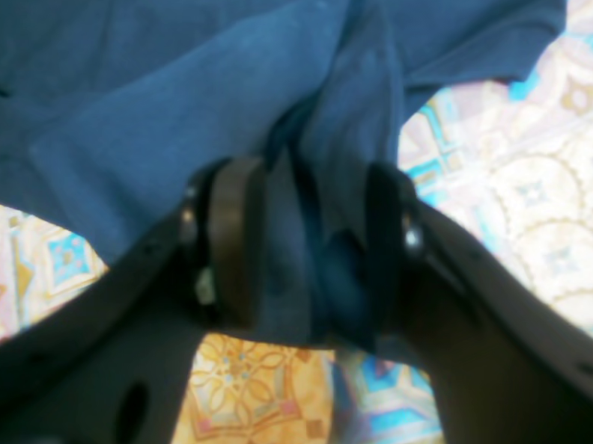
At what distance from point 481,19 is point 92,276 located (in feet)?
0.76

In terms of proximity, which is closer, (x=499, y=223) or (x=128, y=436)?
(x=128, y=436)

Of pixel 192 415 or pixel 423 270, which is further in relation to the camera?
pixel 192 415

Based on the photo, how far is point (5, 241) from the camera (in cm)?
25.7

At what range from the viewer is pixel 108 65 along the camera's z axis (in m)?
0.21

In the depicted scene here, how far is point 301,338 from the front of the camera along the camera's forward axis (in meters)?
0.17

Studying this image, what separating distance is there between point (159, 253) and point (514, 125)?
0.493 ft

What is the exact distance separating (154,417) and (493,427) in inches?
2.39

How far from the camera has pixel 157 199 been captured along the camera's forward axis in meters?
0.19

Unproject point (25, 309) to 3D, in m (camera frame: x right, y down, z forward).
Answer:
(-0.159, 0.052, 0.246)

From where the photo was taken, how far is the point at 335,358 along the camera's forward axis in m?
0.18

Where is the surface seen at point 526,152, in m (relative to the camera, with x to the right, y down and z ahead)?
(0.093, -0.028, 0.163)

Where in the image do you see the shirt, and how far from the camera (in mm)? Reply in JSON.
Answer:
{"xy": [55, 55], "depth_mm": 225}

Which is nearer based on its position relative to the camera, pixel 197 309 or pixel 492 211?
pixel 197 309

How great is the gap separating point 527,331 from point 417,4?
0.477ft

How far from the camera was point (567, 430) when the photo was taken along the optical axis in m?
0.05

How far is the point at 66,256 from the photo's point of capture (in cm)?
24.0

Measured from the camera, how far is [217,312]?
9.6 cm
